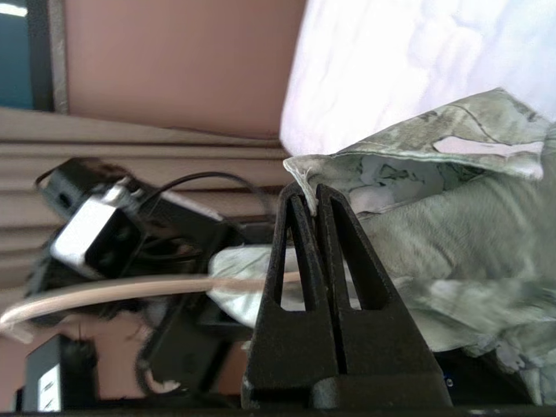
Prompt: Distance from camera: which is greater, point (247, 134) or point (33, 87)?
Response: point (247, 134)

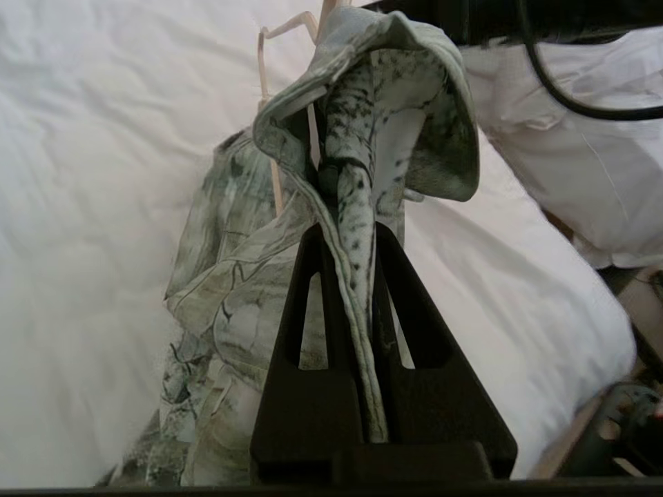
Prompt: Distance from camera: which is greater, point (7, 414) or point (136, 70)?
Response: point (136, 70)

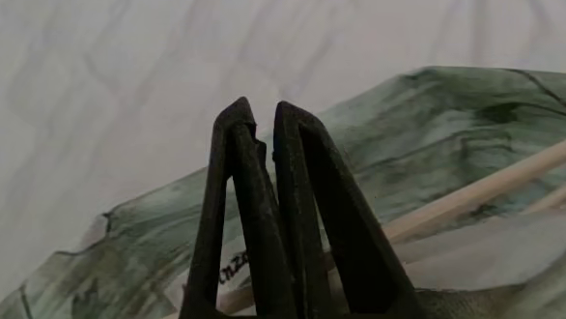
Prompt: Distance from camera: which is greater, point (171, 50) or point (427, 25)?
Response: point (171, 50)

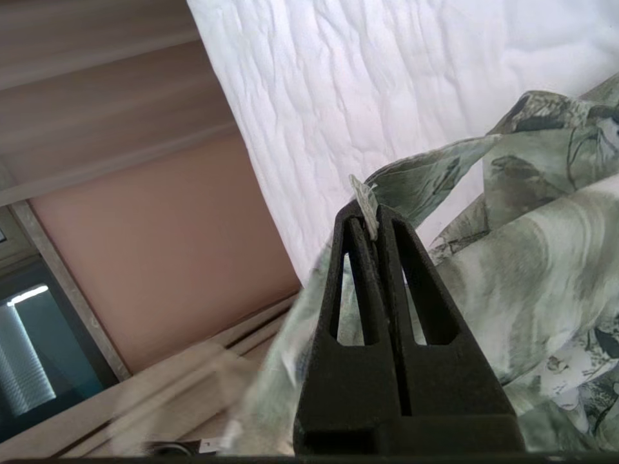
Prompt: Distance from camera: which is greater, point (186, 333) or point (184, 421)?
Response: point (186, 333)

